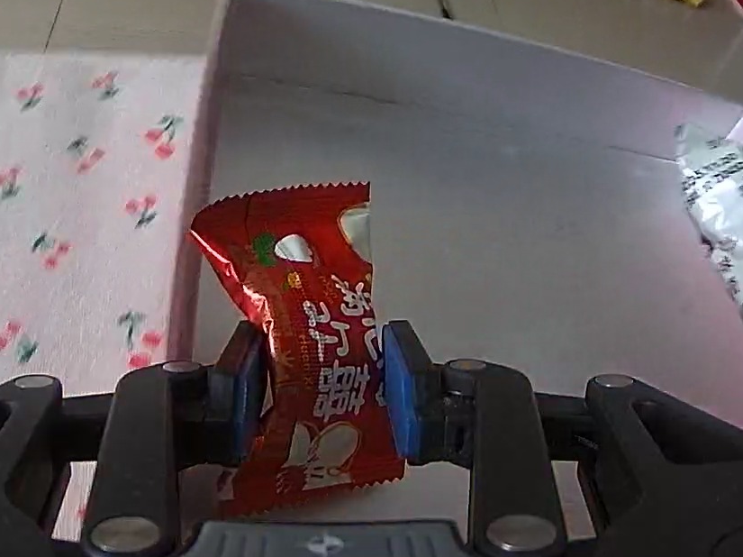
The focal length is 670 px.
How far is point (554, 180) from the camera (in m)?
0.265
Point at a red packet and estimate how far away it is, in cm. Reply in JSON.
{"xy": [290, 254], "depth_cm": 14.9}
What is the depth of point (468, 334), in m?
0.212
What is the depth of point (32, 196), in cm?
20.7
